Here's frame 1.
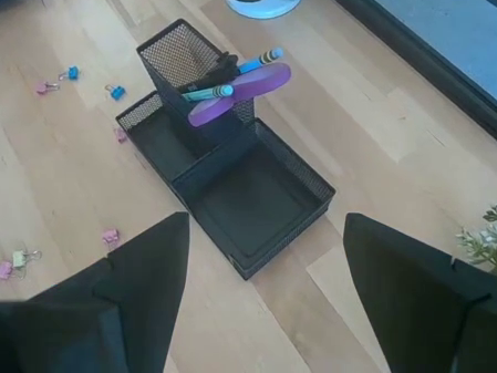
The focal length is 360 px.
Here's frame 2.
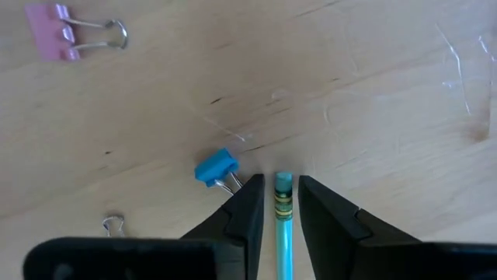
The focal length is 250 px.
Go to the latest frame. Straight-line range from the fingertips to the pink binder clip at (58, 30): 91 millimetres.
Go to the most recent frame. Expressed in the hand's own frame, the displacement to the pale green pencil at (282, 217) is 3 millimetres right, 9 millimetres down and 10 millimetres back.
